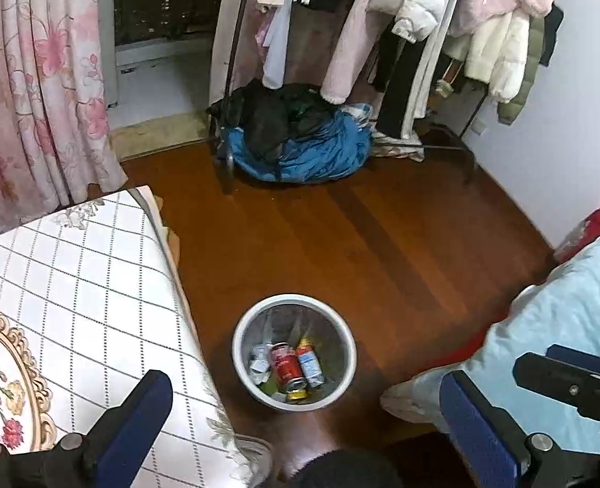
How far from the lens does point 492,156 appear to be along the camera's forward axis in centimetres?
167.1

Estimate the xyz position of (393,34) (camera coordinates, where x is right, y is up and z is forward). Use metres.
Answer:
(0.411, 0.952, 1.190)

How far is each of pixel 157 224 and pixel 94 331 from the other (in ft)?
0.768

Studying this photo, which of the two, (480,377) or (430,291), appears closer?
(480,377)

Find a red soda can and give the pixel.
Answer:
[285, 367]

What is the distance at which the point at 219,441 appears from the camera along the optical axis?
0.342m

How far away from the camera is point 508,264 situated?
4.398 ft

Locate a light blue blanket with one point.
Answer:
(592, 319)

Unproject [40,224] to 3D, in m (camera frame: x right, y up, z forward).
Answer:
(-0.495, 0.053, 0.474)

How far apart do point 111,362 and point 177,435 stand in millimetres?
136

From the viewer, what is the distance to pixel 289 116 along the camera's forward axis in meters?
1.125

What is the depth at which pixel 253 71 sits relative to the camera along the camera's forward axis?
119.1 cm

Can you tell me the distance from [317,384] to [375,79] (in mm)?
1447

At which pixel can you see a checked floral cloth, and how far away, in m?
(52,319), 0.379 m

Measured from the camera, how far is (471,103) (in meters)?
1.608

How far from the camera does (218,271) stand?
3.295ft

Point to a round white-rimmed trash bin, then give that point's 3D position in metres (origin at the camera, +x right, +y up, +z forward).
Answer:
(243,328), at (-0.111, -0.165, 0.617)

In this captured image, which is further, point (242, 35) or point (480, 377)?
point (242, 35)

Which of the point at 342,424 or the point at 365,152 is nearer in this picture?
the point at 342,424

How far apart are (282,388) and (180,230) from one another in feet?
2.171

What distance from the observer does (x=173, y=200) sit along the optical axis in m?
1.153

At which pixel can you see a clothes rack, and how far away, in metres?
(233, 58), 0.998 metres
